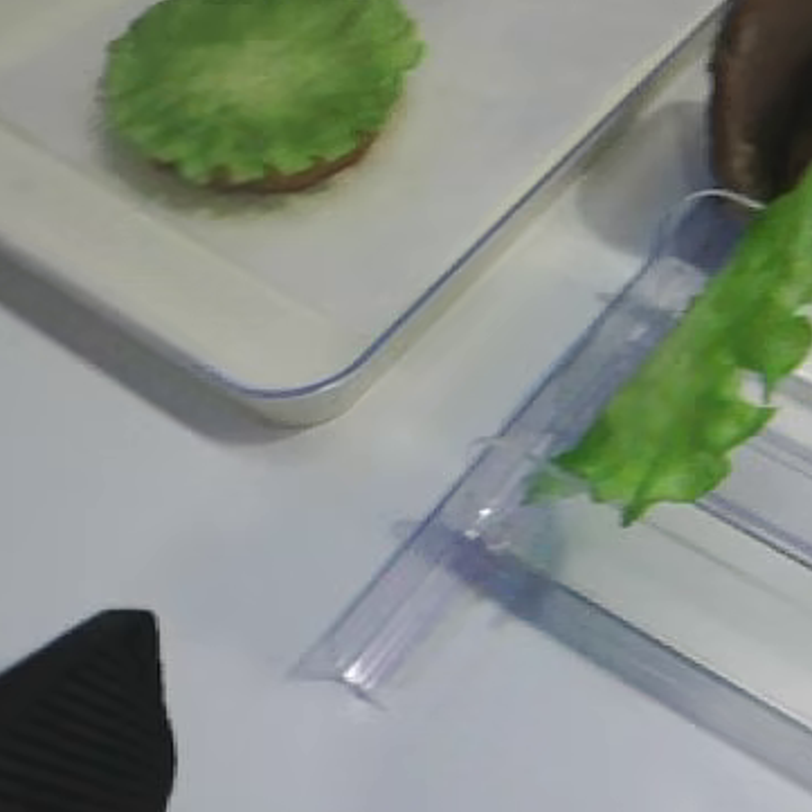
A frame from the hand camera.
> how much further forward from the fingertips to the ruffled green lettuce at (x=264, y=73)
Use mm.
323 millimetres
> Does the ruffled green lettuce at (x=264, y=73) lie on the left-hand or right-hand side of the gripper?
left
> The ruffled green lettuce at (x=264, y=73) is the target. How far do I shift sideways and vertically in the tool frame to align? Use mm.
left 105 millimetres, up 44 millimetres
